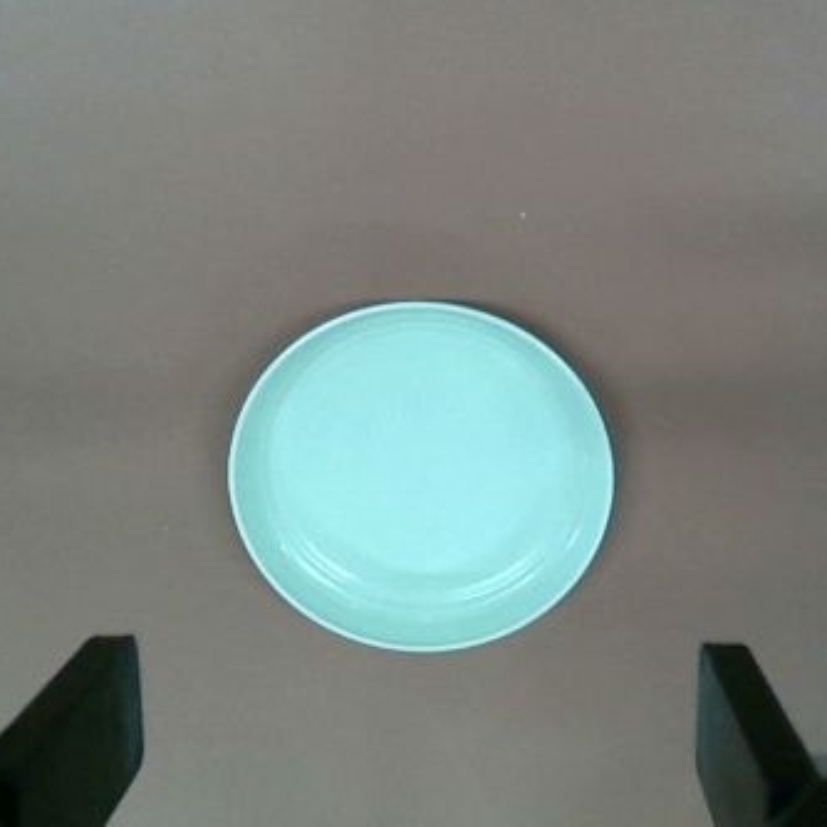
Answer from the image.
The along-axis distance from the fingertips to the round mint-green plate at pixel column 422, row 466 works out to 34.7 cm.
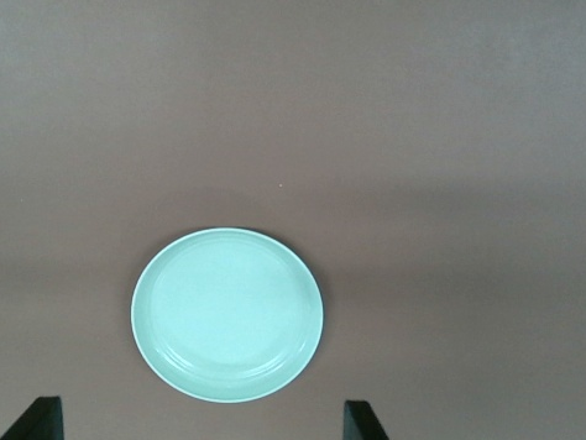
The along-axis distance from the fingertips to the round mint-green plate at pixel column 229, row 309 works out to 34.7 cm.
